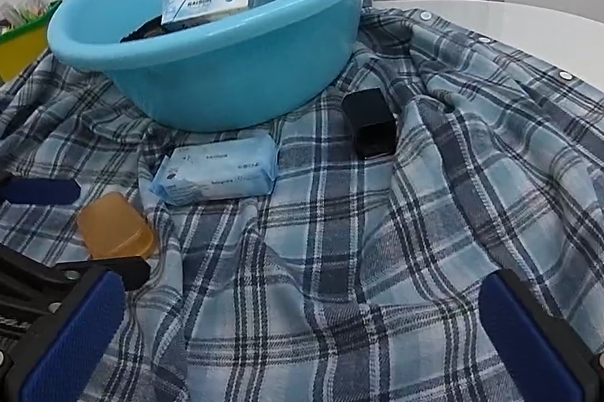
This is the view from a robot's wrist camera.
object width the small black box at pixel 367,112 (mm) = 29
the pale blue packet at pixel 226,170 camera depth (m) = 0.26
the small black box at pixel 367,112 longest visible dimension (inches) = 2
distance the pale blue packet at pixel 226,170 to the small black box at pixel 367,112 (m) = 0.10
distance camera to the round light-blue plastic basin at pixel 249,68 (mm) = 273
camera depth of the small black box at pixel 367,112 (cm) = 28
